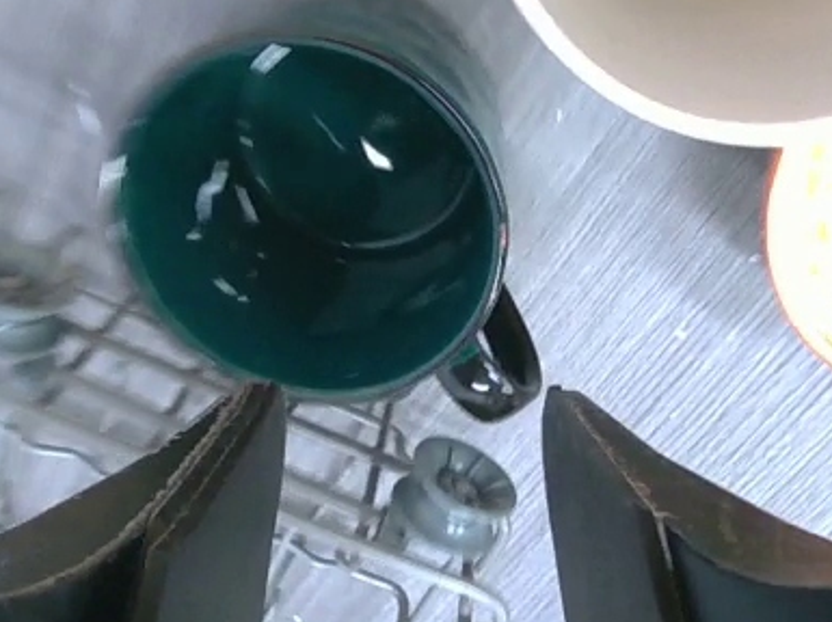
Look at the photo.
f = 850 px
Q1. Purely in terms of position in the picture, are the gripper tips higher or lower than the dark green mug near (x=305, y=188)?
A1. lower

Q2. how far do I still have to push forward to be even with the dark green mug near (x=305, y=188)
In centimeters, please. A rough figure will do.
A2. 11

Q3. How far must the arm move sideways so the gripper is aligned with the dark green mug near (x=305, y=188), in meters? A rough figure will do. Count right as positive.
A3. -0.03

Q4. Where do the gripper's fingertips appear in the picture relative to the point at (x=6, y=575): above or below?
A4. above

